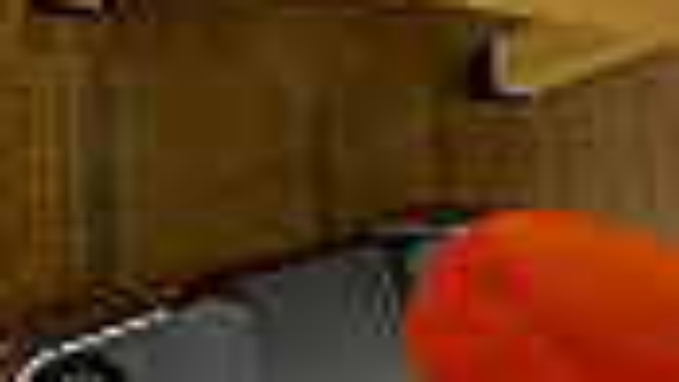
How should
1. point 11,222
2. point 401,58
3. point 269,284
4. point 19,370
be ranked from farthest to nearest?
point 401,58
point 11,222
point 269,284
point 19,370

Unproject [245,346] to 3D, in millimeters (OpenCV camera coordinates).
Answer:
(-92, 151, 698)

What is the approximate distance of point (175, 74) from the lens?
0.962 m

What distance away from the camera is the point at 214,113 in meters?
0.984

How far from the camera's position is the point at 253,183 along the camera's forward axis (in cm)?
100.2

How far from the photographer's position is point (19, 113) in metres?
0.867

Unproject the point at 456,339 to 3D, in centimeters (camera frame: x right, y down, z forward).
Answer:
(2.4, 3.0, 14.9)

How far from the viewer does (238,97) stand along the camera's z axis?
1002 millimetres

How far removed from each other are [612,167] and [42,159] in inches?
38.48

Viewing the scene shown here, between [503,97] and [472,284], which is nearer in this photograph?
[472,284]

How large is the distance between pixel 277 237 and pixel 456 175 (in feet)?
1.086

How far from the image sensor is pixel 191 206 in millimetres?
958

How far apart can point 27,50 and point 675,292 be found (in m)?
0.899

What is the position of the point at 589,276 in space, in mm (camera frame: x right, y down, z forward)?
(48, 16, 141)

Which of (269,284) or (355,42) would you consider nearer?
(269,284)

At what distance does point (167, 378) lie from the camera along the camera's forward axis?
658mm

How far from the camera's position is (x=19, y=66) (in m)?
0.871

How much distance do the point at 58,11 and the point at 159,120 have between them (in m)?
0.192

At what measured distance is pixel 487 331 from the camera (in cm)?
14.1

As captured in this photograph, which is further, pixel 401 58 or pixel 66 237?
pixel 401 58

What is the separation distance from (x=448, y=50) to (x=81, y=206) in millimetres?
636

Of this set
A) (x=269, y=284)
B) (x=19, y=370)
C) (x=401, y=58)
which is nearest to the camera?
(x=19, y=370)

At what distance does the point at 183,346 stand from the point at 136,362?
4.7cm
